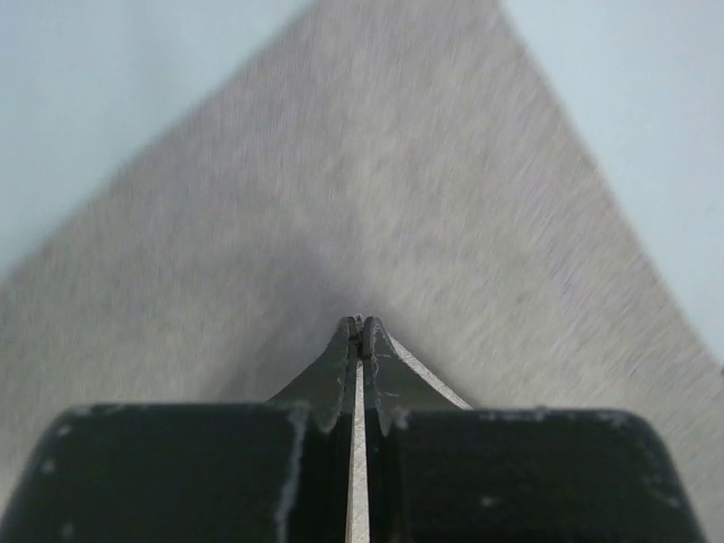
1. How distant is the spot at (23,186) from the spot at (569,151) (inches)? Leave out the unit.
8.2
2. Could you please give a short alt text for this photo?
Dark gripper above grey cloth
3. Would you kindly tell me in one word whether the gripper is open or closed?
Closed
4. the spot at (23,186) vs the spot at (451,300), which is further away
spot at (451,300)
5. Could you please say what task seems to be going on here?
The gripper seems to be working with a grey piece of cloth on a pale surface.
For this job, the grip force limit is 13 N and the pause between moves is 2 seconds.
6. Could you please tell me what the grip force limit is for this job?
The grip force limit for this job is 13 N.
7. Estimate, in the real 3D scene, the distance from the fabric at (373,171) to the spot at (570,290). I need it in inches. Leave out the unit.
4.2
